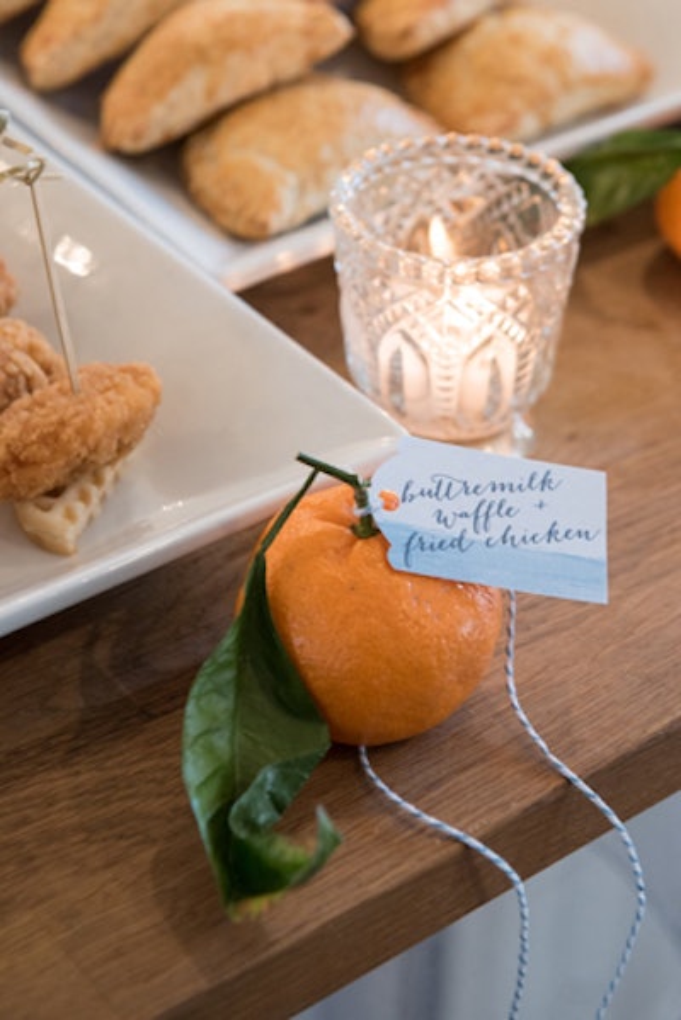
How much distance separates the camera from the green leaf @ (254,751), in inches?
Approximately 18.5 in.
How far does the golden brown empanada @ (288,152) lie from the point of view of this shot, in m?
0.690 m, roughly.
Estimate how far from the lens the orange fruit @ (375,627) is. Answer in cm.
It's about 47.5 cm away.
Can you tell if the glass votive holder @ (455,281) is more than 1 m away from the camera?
No.
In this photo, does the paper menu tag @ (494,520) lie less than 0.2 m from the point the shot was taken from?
No.
